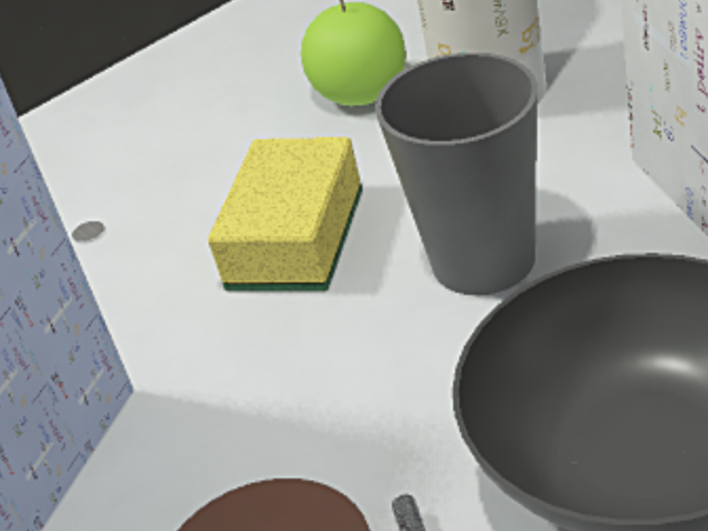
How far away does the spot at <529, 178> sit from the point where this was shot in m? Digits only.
0.705
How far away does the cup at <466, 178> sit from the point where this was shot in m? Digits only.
0.680
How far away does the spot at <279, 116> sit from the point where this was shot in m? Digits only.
0.924
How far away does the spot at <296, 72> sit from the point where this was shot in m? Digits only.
0.965
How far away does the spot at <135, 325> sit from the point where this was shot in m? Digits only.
0.783
